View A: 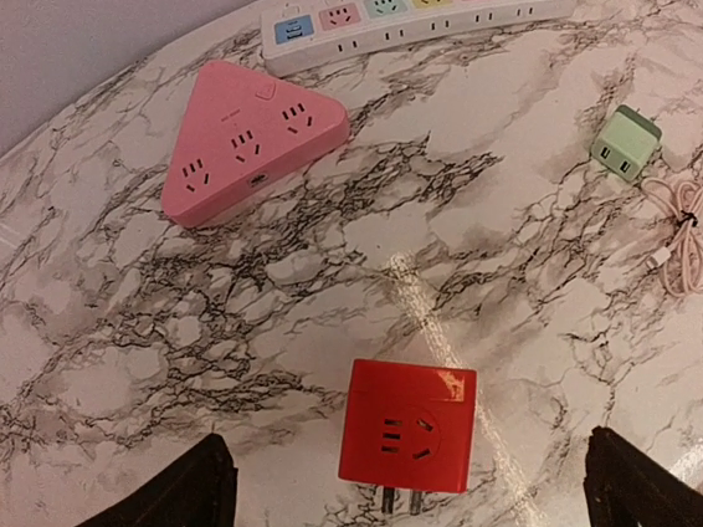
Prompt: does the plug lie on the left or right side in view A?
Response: right

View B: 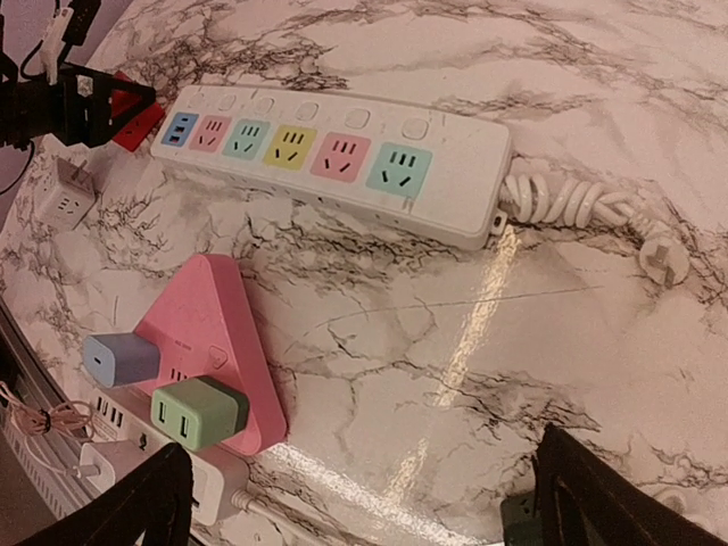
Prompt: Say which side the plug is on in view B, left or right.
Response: left

